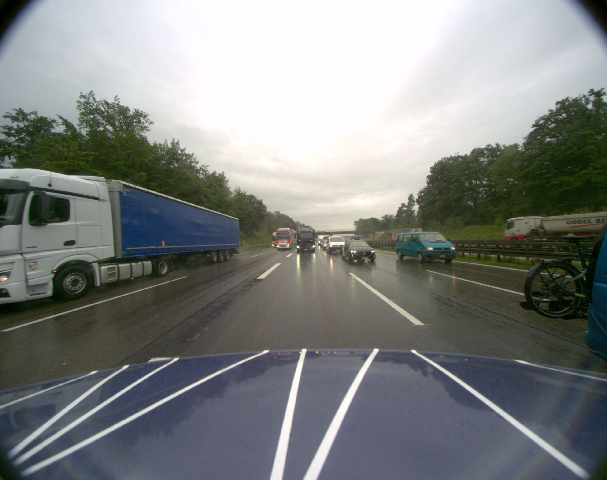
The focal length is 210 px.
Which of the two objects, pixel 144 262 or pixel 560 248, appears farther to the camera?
pixel 144 262

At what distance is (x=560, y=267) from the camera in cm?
240

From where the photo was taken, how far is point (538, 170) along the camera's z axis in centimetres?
4076

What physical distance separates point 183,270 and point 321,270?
25.4 feet

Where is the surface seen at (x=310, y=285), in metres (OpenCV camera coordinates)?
(0.21, 1.58, 7.93)

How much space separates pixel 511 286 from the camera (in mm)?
3062

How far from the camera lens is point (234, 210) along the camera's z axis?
4973 centimetres

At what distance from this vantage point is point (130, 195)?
825 cm

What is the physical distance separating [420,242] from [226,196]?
1786 inches

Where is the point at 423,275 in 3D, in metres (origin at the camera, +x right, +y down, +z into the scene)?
(7.05, 1.95, 12.58)

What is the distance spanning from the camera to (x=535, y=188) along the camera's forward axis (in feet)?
129

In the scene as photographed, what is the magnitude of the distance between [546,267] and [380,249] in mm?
28136

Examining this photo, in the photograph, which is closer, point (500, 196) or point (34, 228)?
point (34, 228)

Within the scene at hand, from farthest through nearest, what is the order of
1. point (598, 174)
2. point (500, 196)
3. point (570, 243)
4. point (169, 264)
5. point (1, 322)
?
point (500, 196), point (598, 174), point (169, 264), point (1, 322), point (570, 243)

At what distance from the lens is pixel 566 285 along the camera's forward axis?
7.59ft

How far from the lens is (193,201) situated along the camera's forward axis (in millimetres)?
30810

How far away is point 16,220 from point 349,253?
14.6m

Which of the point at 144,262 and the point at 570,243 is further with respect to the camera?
the point at 144,262

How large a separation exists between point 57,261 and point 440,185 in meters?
85.3

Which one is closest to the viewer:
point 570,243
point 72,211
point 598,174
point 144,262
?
point 570,243

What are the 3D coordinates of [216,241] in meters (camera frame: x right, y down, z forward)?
(-6.57, -0.07, 15.84)

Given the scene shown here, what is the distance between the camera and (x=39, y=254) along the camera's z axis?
18.1 ft

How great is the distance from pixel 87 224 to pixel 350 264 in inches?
482
